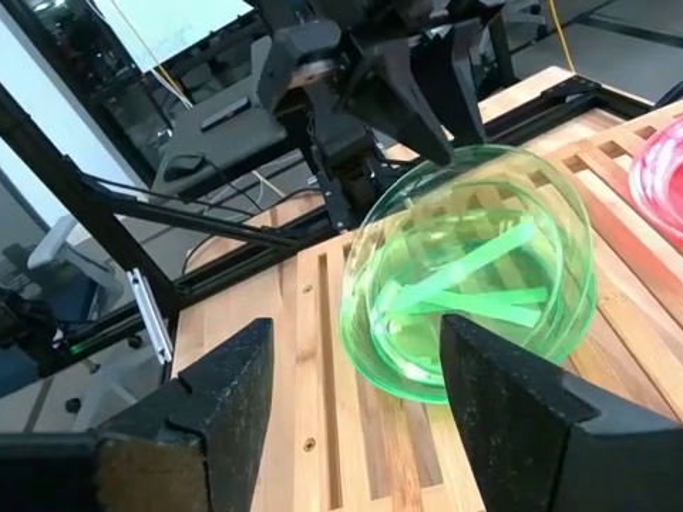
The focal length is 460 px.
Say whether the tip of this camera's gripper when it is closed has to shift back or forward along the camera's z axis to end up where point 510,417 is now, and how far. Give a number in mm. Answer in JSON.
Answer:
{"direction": "back", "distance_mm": 34}

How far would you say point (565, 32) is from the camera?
10.031 ft

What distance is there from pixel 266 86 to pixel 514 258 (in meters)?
0.197

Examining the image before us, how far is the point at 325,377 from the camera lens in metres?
0.312

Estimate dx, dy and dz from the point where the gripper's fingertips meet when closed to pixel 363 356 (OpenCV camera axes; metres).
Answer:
(0.009, 0.044, 0.183)

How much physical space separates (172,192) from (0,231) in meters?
1.157

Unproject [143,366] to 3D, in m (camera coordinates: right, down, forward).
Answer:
(-0.912, 0.506, 2.059)

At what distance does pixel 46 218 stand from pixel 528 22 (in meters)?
3.062

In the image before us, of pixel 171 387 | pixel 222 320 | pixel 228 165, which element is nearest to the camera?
pixel 171 387

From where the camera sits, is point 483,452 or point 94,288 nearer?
point 483,452

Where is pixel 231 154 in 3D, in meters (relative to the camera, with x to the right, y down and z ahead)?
(-0.256, -0.235, 1.054)

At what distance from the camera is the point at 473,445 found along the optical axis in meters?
0.089

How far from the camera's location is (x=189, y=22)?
9.809 feet

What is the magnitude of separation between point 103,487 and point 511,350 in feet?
0.236

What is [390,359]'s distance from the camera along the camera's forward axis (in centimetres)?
29.1

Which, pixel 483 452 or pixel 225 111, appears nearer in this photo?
pixel 483 452

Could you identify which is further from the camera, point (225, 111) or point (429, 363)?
point (225, 111)

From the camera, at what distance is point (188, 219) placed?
0.690m

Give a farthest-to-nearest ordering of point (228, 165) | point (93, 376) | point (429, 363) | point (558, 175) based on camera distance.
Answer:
point (93, 376) → point (228, 165) → point (558, 175) → point (429, 363)

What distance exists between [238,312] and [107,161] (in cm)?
322.7

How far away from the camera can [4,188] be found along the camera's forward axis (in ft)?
5.498

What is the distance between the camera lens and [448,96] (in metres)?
0.308

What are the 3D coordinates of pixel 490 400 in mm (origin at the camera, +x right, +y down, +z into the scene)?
(26, 25, 82)

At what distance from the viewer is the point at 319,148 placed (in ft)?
2.151

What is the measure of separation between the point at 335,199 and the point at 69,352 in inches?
21.55

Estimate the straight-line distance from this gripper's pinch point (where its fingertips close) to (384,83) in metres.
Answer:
0.198

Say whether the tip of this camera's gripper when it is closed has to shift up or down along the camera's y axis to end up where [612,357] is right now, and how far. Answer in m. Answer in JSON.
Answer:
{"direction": "down", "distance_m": 0.034}
